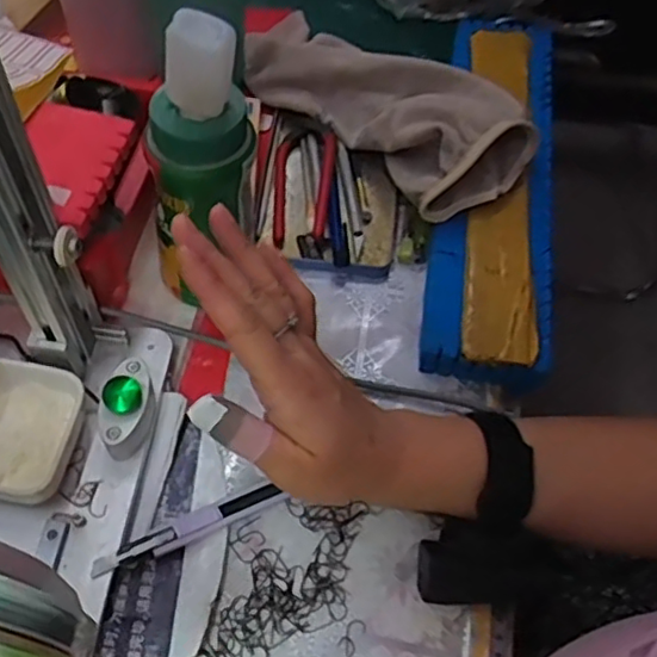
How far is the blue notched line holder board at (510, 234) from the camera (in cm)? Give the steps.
Edge pixels: (487, 22), (485, 384)
Actual size ≈ 26.4 cm
Apparent size = √((487 − 485)² + (384 − 22)²) = 362 px
Focal length ≈ 710 px
Depth = focal length × actual size ÷ apparent size = 710 × 26.4 ÷ 362 = 51.8 cm
